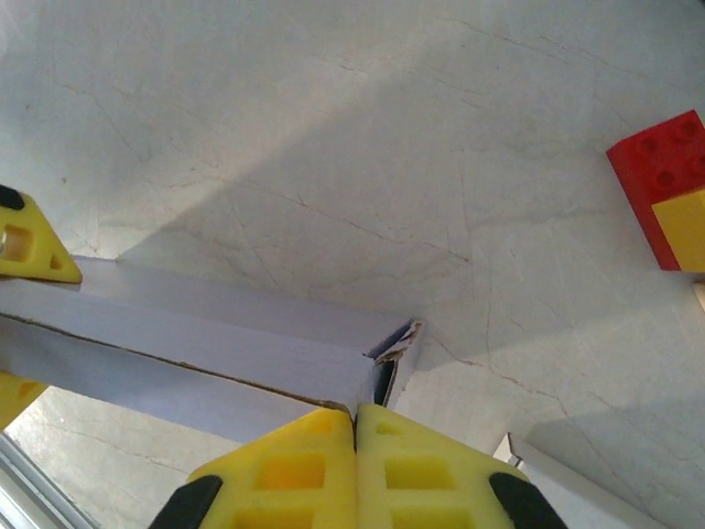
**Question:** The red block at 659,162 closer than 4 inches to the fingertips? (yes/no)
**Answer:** No

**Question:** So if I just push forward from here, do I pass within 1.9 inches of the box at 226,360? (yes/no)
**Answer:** Yes

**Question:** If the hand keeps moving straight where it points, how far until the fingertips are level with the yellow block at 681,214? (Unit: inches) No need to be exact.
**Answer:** Along the gripper's pointing direction, the yellow block at 681,214 lies ahead of the fingertips by 4 inches.

